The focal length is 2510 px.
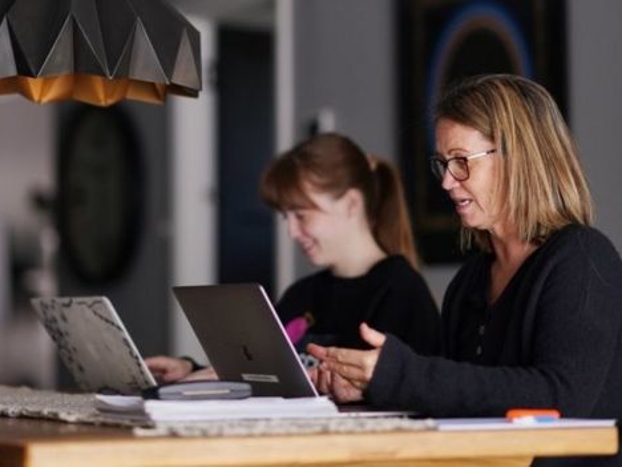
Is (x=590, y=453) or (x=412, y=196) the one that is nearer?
(x=590, y=453)

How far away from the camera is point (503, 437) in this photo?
119 inches

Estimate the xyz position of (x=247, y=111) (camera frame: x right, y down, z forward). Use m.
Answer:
(-0.29, -0.56, 11.50)

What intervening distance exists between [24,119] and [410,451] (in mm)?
15090

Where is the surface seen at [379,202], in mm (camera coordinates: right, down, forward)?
(149, -67, 5467)

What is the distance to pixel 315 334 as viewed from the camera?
521 cm

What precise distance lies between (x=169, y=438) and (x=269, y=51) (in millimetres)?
8858

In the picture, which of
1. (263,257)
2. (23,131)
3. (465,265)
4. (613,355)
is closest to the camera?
(613,355)

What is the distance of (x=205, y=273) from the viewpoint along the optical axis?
11520 millimetres

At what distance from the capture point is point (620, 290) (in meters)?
3.56

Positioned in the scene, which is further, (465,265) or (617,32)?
(617,32)

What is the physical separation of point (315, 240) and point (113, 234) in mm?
7651

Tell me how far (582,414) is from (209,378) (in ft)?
5.06

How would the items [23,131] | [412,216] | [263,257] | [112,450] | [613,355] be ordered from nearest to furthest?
[112,450] → [613,355] → [412,216] → [263,257] → [23,131]

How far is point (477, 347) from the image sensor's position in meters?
3.96

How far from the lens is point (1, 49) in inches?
156

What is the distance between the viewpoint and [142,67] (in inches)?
159

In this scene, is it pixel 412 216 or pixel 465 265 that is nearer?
pixel 465 265

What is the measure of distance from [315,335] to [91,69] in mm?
1256

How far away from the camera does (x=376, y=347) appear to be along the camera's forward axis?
3.34 metres

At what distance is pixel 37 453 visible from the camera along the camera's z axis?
2.64 metres

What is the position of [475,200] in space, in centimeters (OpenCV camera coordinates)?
(25, -5, 382)

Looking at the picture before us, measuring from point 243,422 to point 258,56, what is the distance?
857 cm
